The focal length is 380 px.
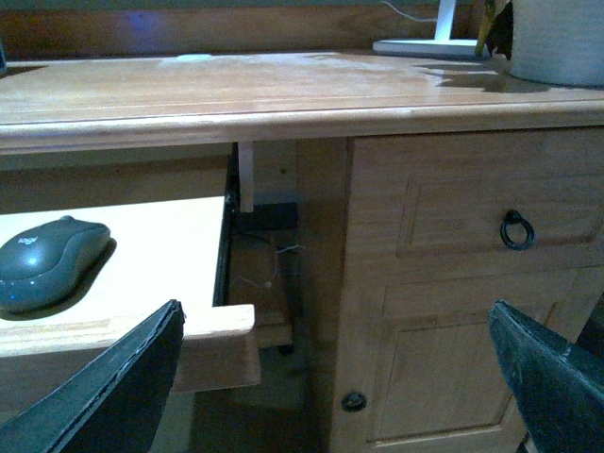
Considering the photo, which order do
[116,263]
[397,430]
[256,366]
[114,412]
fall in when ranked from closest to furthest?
[114,412]
[256,366]
[116,263]
[397,430]

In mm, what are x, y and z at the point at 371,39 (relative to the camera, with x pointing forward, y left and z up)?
(797, -147, 409)

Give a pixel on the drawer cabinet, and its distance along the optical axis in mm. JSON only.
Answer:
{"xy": [453, 282], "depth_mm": 488}

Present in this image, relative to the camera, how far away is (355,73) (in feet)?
1.698

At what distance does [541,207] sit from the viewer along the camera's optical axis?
17.12 inches

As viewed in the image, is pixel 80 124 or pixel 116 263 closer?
pixel 116 263

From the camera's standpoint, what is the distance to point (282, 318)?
1.036 meters

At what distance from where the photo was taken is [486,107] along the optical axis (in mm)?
357

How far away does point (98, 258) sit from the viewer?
0.912 feet

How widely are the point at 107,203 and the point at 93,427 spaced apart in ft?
1.086

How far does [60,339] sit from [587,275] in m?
0.604

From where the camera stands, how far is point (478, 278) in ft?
1.606

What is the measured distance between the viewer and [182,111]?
349 millimetres

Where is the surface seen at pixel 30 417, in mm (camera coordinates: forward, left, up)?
(61, 44, -31)

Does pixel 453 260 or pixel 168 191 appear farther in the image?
pixel 453 260

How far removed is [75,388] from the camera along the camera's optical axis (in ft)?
0.220

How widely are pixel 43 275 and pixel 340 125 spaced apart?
0.261 m

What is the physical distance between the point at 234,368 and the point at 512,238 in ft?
1.254
